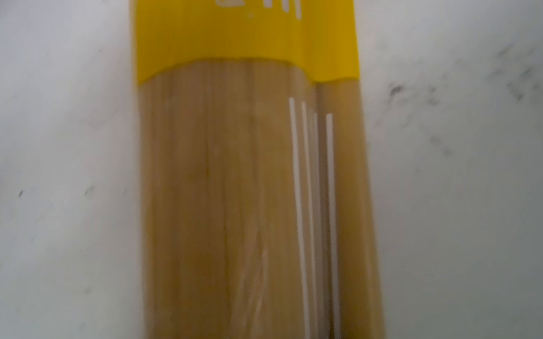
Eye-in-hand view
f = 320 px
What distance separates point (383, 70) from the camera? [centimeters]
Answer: 12.3 cm
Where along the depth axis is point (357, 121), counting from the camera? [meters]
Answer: 0.114 m
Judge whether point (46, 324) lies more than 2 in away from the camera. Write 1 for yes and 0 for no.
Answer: 1
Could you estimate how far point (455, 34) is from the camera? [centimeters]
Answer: 12.4 cm
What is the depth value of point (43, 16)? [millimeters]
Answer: 138 mm
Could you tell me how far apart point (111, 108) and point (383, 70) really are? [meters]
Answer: 0.107 m
